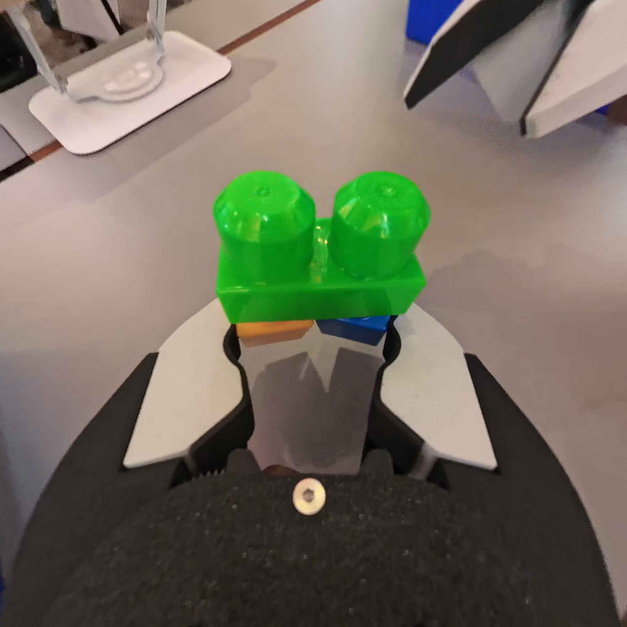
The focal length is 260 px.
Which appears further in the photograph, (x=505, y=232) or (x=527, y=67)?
(x=505, y=232)

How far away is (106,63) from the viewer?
14.06 inches

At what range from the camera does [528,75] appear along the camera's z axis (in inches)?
4.61

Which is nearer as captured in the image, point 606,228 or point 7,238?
point 606,228

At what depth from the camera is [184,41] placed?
0.369 metres

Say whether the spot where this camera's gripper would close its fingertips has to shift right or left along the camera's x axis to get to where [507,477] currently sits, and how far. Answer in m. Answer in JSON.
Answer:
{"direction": "right", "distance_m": 0.042}

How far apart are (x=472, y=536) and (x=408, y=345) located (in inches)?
2.12

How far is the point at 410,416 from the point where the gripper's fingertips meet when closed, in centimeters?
8.8

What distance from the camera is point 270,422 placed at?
174 mm

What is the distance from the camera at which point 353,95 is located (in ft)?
1.001

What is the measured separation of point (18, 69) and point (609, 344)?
1870 mm

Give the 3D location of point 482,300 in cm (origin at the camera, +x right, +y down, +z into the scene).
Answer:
(12.7, -0.9, 19.7)

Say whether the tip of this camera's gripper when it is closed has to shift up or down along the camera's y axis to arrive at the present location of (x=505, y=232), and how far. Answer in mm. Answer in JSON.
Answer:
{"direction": "up", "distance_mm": 58}

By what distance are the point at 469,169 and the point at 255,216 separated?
272 millimetres

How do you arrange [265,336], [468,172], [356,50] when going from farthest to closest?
1. [356,50]
2. [468,172]
3. [265,336]

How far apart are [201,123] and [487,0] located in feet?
0.987

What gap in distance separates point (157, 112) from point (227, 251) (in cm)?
36.0

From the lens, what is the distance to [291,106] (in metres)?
0.305

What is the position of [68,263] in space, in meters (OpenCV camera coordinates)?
(-0.220, -0.045, 0.236)

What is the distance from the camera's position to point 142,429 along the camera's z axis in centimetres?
6.5

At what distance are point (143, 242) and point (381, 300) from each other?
0.799 ft

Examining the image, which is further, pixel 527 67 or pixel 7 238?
pixel 7 238

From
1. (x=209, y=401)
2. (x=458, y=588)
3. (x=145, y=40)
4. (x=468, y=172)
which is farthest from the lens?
(x=145, y=40)

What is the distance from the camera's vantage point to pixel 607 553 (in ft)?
0.451

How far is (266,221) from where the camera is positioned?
0.204 ft

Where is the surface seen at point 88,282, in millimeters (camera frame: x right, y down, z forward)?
(-194, -26, 227)

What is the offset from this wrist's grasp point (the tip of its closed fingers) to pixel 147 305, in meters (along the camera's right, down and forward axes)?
(-0.134, 0.003, 0.071)
